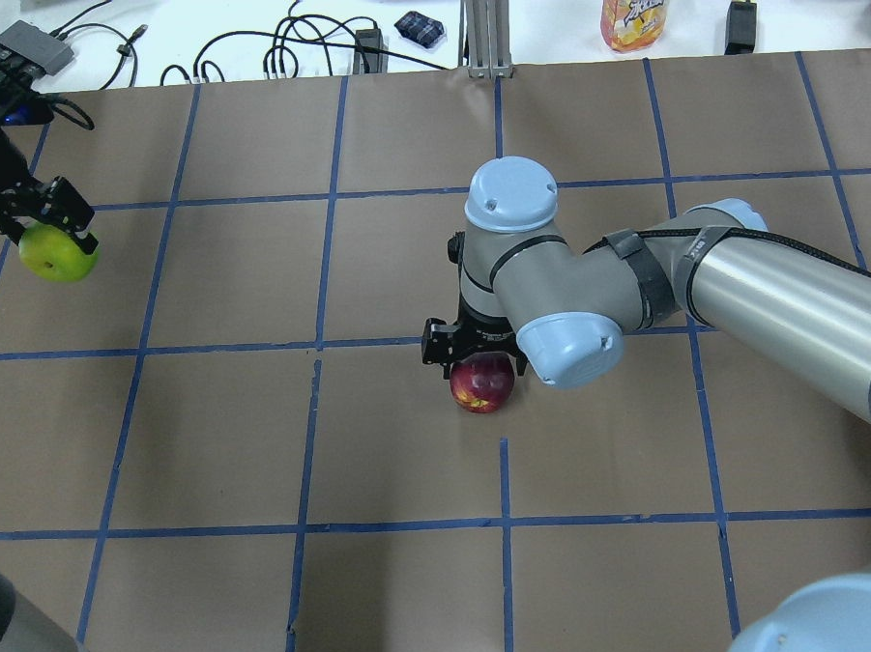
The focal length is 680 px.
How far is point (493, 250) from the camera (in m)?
0.572
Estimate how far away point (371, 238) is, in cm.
95.6
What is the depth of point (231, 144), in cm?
104.4
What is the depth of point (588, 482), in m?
0.800
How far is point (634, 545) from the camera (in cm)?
76.8
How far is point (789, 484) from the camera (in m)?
0.786
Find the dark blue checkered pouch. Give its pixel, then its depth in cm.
(425, 31), 120.9 cm
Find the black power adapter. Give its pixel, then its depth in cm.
(377, 62), 116.1 cm
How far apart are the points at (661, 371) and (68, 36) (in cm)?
125.7
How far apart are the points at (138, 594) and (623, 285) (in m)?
0.651
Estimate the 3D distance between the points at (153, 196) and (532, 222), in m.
0.717
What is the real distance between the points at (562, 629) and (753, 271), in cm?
46.3
